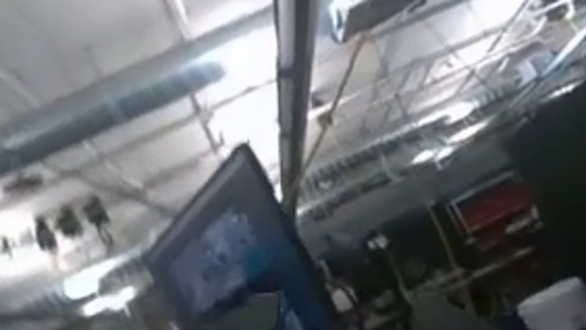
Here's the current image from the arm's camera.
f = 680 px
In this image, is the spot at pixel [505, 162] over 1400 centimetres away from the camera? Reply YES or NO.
NO

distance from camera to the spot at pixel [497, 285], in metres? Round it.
About 5.18 metres

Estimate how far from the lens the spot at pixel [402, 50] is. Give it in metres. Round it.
About 5.21 metres

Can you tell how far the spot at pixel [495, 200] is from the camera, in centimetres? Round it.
About 537 centimetres

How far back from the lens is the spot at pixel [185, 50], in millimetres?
About 4035 millimetres

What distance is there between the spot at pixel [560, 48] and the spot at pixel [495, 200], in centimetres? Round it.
About 130 centimetres

